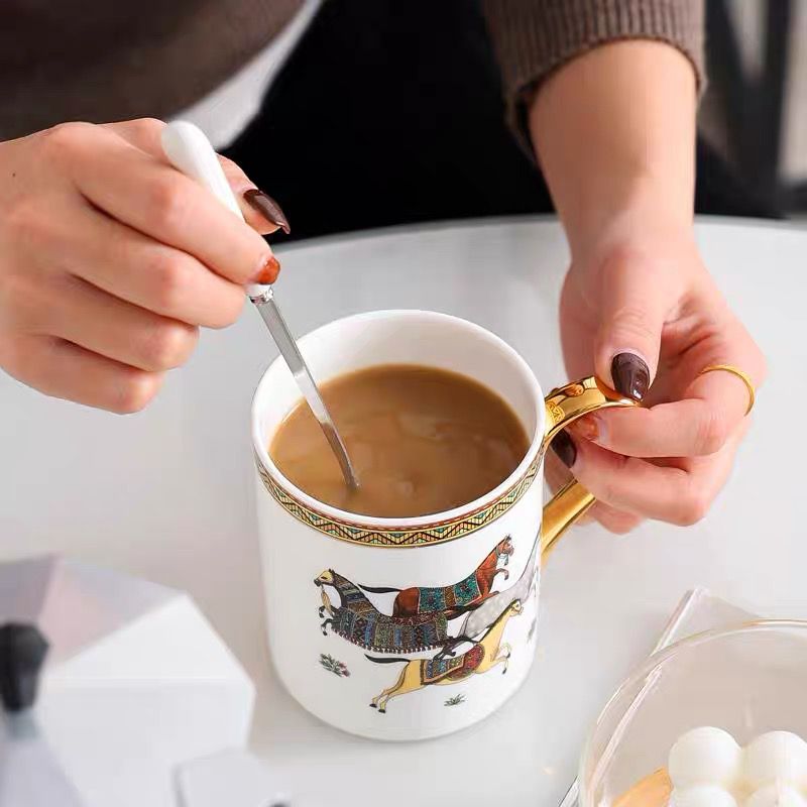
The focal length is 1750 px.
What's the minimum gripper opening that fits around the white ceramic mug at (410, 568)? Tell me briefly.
Somewhere near 8.6 centimetres.
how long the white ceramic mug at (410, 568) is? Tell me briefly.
Approximately 12.9 centimetres.
